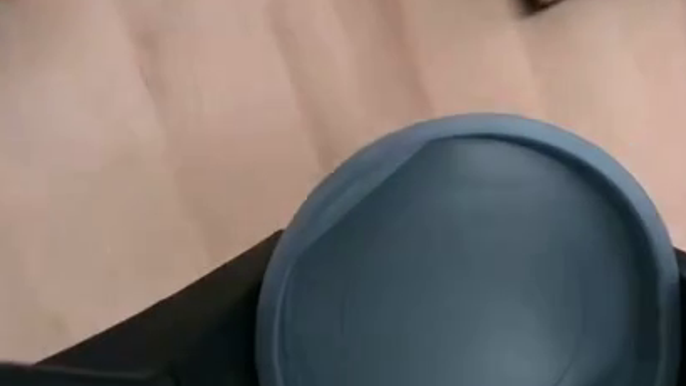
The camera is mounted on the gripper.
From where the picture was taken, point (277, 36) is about 194 millimeters away.
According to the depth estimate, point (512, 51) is 207 millimeters from the camera.
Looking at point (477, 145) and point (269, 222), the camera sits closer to point (477, 145).
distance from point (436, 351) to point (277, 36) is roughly 139 millimeters
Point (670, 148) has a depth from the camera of 220 millimeters.
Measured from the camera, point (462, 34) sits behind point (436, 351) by 116 millimeters.
